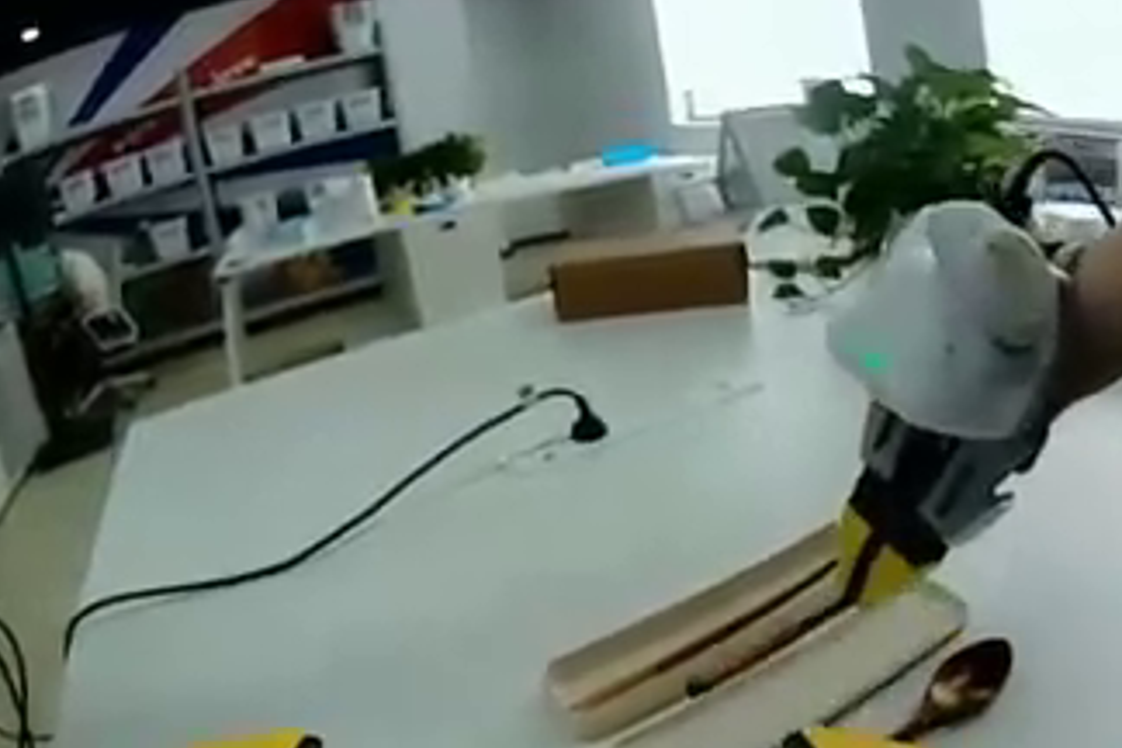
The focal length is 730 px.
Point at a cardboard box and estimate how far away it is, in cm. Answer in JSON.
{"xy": [659, 271], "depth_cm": 109.9}
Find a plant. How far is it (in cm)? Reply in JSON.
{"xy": [922, 136], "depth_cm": 94.5}
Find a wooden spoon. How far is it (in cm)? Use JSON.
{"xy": [967, 680], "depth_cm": 34.5}
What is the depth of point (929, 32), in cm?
262.0
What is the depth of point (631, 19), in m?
4.742
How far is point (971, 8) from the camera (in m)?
2.382
